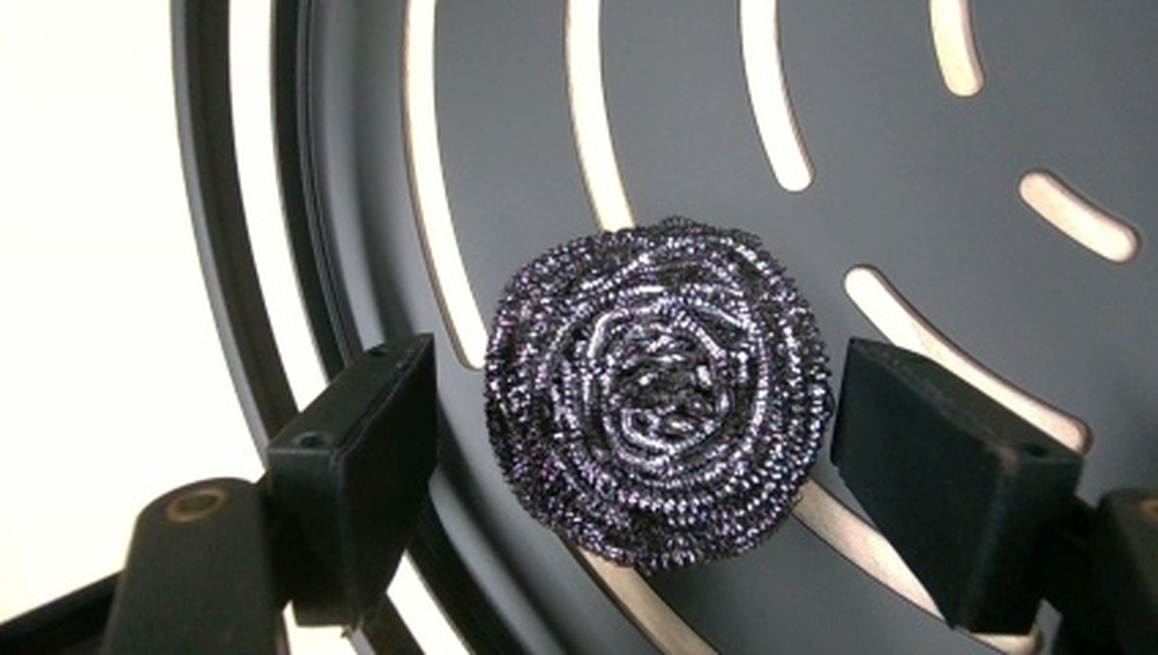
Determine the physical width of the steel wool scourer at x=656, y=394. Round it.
5 centimeters
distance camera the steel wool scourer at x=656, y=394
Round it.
9 centimeters
